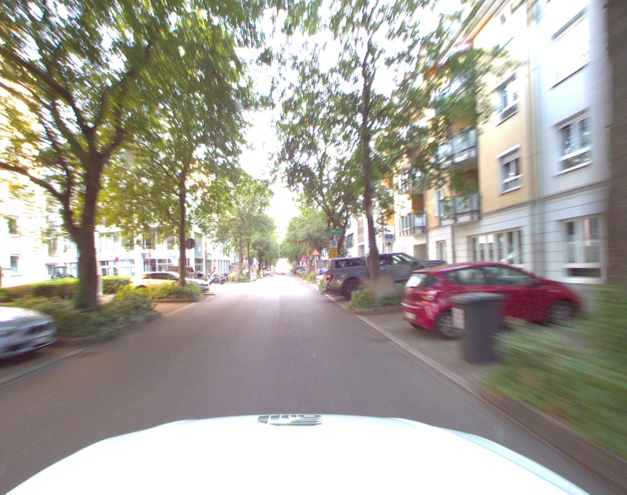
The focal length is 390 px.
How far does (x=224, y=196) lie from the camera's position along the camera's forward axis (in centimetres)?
2442

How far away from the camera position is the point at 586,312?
387cm

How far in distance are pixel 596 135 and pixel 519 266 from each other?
5345 millimetres

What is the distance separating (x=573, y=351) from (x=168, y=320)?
35.8 feet

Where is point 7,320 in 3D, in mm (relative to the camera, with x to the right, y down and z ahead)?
(-5480, 1278, 6532)

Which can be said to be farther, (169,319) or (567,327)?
(169,319)

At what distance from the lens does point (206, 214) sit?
2488 cm

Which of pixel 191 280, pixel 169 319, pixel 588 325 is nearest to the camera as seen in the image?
pixel 588 325

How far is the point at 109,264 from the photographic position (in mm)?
44949

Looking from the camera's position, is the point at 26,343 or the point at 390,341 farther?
the point at 390,341

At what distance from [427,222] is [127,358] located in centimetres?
2102

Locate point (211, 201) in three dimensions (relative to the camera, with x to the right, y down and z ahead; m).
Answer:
(-6.36, -2.79, 23.82)

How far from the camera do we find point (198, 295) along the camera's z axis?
64.4 feet

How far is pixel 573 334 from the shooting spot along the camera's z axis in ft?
13.9

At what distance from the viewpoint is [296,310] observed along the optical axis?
45.6 feet

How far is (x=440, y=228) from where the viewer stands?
2282cm

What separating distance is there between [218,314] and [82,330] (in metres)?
5.02

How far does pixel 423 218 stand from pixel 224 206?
12.4 meters

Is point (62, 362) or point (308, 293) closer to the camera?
point (62, 362)

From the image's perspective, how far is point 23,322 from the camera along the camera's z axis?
6747mm

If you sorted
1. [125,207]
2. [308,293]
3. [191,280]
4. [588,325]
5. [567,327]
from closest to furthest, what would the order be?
[588,325] < [567,327] < [125,207] < [191,280] < [308,293]

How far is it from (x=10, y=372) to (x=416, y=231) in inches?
880

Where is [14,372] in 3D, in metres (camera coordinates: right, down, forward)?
(-5.00, 2.05, 6.06)
